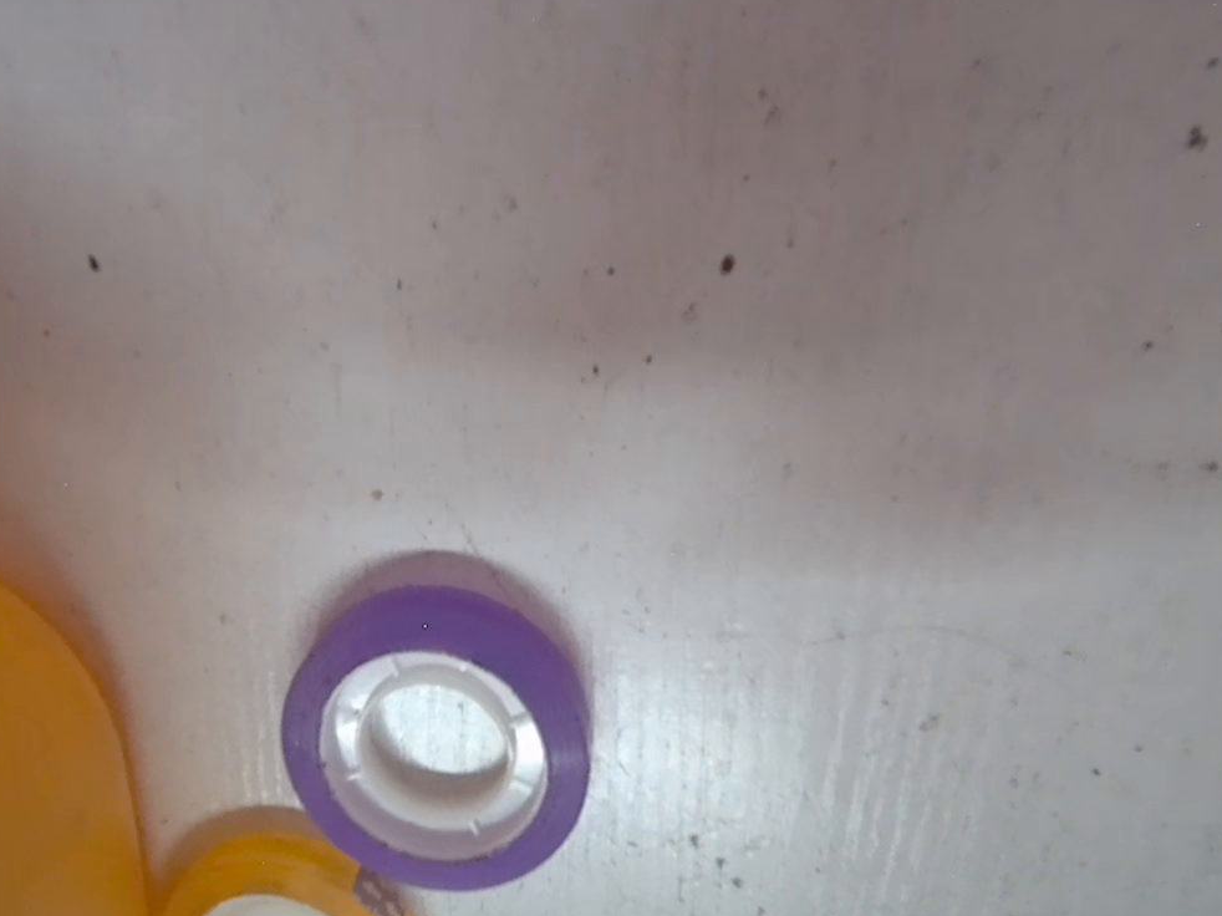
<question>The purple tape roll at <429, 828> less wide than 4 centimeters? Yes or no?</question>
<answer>No</answer>
